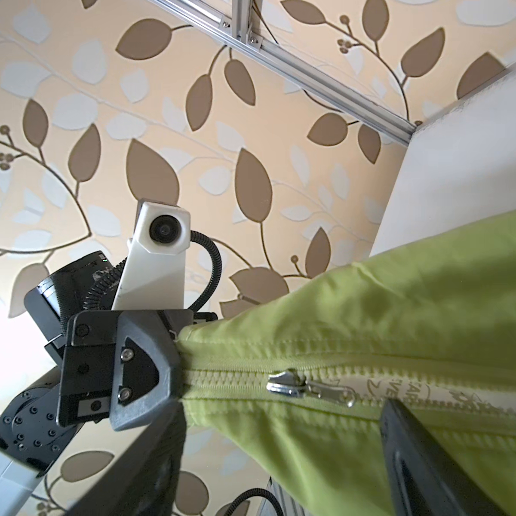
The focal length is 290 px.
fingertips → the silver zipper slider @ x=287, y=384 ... 26 mm
